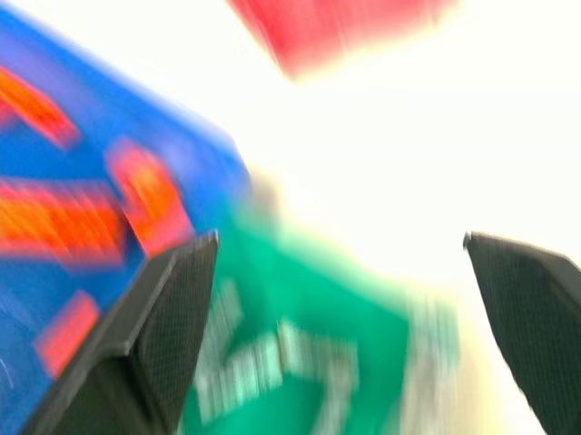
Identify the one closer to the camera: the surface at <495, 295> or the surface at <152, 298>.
the surface at <152, 298>
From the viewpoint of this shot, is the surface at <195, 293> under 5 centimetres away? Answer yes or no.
no
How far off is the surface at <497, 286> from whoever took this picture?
8.7 centimetres
